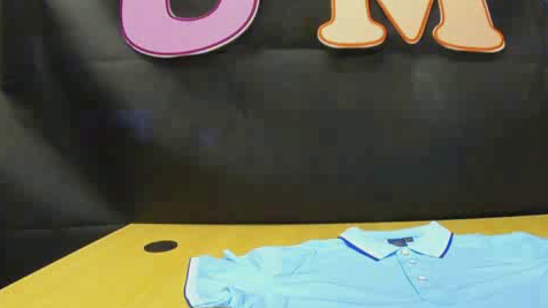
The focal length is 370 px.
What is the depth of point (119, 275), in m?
0.404
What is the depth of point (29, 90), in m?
0.570
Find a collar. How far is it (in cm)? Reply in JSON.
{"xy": [431, 237], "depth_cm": 48.5}
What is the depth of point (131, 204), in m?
0.653
